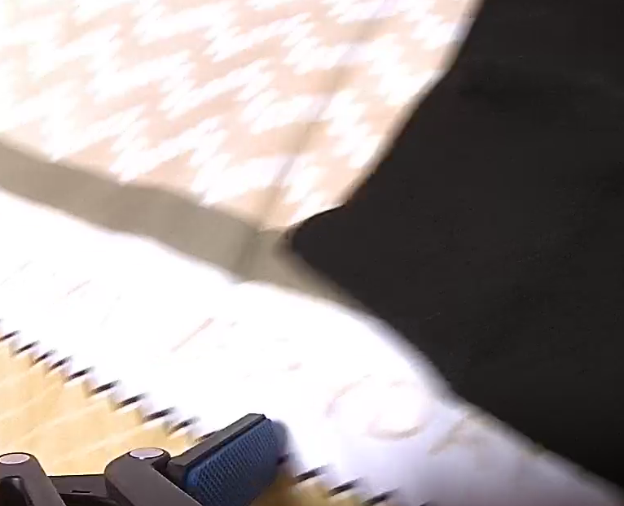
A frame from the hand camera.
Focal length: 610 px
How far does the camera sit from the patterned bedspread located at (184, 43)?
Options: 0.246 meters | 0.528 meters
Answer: 0.246 meters
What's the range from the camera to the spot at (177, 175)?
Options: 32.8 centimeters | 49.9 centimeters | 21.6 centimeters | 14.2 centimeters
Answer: 21.6 centimeters
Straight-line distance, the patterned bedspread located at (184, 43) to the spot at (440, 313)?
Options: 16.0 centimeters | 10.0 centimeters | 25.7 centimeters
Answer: 16.0 centimeters
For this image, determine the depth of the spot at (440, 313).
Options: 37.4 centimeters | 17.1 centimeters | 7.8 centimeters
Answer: 17.1 centimeters
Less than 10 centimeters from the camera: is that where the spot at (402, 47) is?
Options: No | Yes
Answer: No
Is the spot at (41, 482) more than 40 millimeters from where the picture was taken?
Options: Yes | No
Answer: Yes
